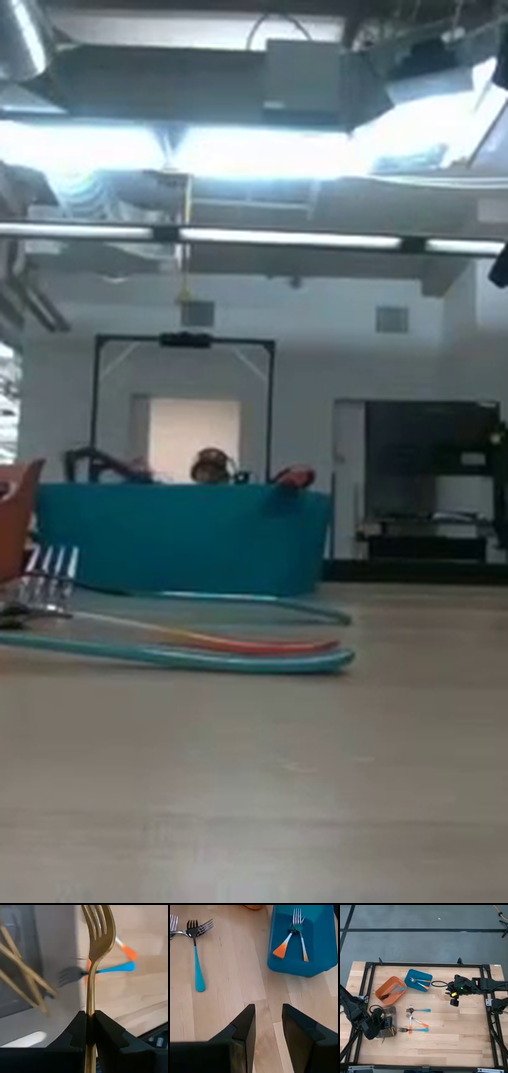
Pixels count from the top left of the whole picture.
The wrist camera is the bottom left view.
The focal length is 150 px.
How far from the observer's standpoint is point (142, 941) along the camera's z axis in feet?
1.091

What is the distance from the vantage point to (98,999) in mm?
304

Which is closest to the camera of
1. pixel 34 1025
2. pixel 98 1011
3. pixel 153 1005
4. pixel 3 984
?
pixel 98 1011

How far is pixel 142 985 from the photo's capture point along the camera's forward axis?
38.3cm

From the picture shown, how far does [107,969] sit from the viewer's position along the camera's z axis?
292 millimetres

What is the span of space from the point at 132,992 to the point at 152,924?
0.508 ft

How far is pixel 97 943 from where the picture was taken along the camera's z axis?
119mm

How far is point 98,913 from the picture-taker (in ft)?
0.403

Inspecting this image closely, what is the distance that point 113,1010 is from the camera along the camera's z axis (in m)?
0.345

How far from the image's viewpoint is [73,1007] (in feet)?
0.894

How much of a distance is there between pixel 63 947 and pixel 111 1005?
0.560 ft

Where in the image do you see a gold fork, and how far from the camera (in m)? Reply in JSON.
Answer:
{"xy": [96, 938], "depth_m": 0.121}

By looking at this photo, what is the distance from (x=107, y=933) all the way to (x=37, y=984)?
0.138 meters

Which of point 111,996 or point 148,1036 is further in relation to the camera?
point 148,1036

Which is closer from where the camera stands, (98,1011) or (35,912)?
(98,1011)

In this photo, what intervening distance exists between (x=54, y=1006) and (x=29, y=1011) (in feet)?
0.137

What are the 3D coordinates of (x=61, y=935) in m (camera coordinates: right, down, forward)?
(-0.033, -0.078, 0.219)

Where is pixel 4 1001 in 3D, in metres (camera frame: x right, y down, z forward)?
(-0.108, 0.017, 0.198)
